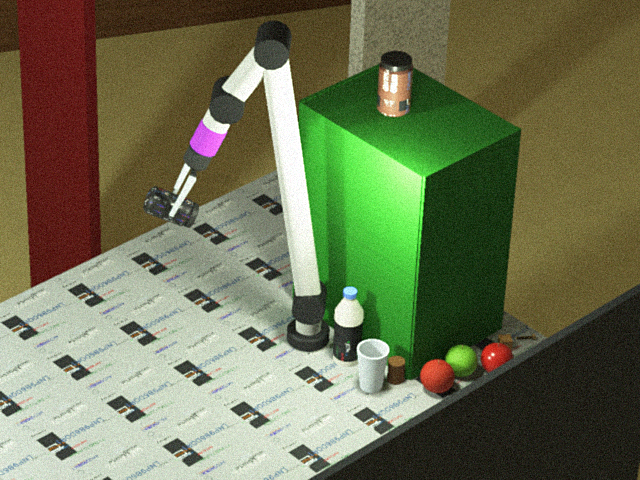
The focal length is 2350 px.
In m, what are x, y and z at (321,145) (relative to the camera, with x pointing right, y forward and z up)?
(0.003, 5.279, 0.213)

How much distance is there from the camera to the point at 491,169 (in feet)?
17.09

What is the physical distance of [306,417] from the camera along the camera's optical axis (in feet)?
17.23

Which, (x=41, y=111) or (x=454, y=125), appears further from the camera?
(x=41, y=111)

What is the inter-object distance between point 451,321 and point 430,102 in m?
0.51

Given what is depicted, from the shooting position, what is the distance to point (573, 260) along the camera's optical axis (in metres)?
7.40

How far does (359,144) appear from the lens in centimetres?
517.1

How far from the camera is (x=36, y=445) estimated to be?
16.874ft

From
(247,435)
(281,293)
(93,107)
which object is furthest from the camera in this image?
(93,107)

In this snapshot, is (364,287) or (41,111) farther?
(41,111)

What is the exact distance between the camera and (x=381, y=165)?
5.14 meters

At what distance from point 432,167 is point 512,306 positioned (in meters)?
2.17

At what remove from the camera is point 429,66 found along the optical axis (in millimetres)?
7422

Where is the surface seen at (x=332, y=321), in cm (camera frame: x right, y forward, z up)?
(2.9, 551.1, -19.1)

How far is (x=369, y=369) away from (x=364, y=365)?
1.5cm

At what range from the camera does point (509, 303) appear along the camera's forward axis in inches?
283.72

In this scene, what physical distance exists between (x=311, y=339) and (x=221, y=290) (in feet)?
1.03
